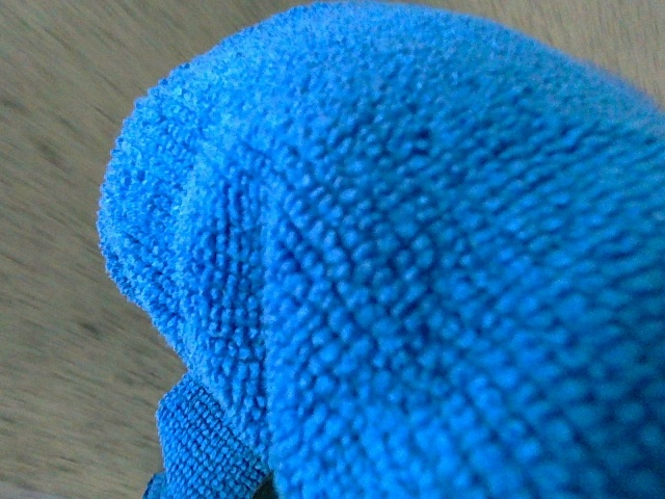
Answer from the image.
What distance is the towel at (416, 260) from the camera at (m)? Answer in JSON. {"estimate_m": 0.059}
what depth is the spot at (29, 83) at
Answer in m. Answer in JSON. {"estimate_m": 0.144}
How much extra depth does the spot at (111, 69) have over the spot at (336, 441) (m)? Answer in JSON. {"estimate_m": 0.079}
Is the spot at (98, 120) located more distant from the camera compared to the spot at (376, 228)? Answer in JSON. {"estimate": true}
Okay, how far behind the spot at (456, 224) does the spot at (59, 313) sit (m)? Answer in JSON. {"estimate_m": 0.077}
